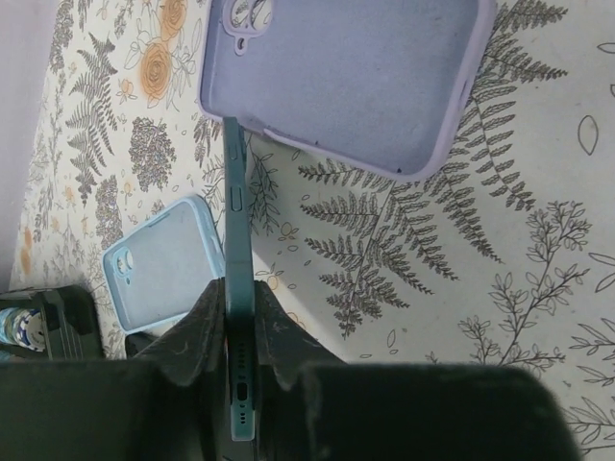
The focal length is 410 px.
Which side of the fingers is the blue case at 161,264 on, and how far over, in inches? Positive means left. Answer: +2.6
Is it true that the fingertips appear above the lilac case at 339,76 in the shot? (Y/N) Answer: N.
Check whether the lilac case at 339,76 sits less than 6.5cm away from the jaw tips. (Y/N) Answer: N.
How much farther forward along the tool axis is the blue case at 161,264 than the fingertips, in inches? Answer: 4.1
